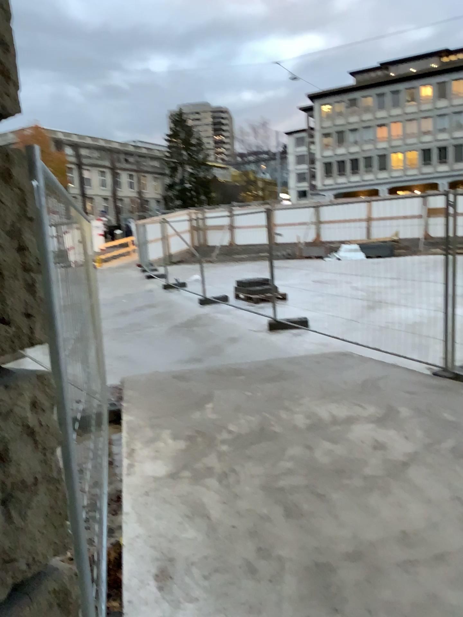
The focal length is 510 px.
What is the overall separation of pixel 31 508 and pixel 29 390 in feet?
0.92

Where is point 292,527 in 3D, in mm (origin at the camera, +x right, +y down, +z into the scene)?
(300, 1109, 2508)

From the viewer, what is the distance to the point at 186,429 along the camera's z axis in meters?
4.07

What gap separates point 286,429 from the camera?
12.8 feet

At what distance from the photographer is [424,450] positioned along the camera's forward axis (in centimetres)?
334

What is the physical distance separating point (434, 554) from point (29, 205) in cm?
217

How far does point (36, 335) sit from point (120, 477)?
2.41m

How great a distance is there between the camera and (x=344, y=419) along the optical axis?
4.02 m

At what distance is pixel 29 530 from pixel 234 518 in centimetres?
165

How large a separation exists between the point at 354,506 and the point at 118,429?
7.35ft

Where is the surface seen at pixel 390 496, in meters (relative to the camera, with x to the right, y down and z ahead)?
(0.87, 1.06, 2.77)

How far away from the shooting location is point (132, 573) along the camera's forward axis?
2232 millimetres

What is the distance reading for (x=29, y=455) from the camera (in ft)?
3.77

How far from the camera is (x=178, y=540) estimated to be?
2.46 m

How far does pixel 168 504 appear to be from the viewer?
284 cm

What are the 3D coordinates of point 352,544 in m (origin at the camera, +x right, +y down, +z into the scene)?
(0.56, 1.11, 2.35)

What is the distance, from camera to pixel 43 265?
4.10 ft
